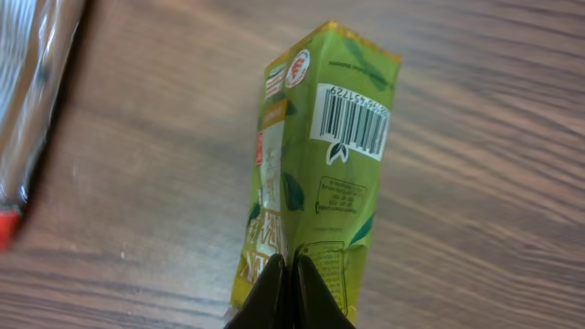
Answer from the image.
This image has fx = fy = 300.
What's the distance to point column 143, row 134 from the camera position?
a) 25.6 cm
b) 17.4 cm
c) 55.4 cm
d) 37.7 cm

b) 17.4 cm

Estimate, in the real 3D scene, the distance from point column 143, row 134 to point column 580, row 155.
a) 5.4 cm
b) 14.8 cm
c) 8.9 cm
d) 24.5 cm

d) 24.5 cm

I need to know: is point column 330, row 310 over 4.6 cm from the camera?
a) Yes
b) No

a) Yes

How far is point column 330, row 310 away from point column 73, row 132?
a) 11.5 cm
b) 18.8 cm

b) 18.8 cm

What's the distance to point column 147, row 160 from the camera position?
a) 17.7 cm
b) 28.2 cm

a) 17.7 cm

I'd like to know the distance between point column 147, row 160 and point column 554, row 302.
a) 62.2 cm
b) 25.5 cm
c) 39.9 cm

b) 25.5 cm

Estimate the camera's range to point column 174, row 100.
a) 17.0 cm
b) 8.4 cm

a) 17.0 cm

